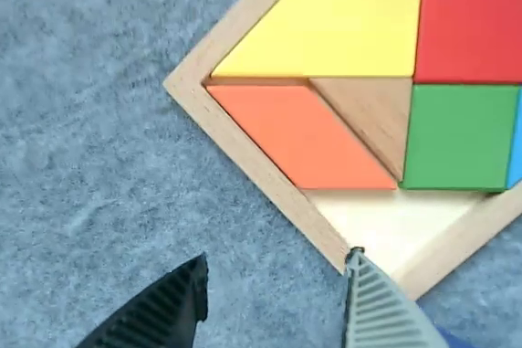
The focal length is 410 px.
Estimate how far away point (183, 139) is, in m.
0.157
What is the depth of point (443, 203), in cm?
15.2
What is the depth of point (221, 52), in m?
0.143
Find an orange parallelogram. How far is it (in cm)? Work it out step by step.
Location: (303, 138)
Edges: (274, 162), (331, 109)
Span in pixels = √((331 − 274)² + (162 − 109)²) = 78 px
True span ≈ 2.7 cm
Depth = focal length × true span ÷ span in pixels = 410 × 2.7 ÷ 78 = 14.2 cm
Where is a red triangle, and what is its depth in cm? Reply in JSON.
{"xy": [472, 34], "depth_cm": 13.6}
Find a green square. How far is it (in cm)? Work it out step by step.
Location: (454, 138)
Edges: (408, 135), (514, 138)
Span in pixels = √((514 − 408)² + (138 − 135)²) = 106 px
True span ≈ 3.6 cm
Depth = focal length × true span ÷ span in pixels = 410 × 3.6 ÷ 106 = 13.9 cm
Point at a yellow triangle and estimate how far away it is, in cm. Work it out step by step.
Location: (339, 34)
Edges: (249, 32), (416, 32)
Span in pixels = 416 − 249 = 167 px
True span ≈ 5.5 cm
Depth = focal length × true span ÷ span in pixels = 410 × 5.5 ÷ 167 = 13.5 cm
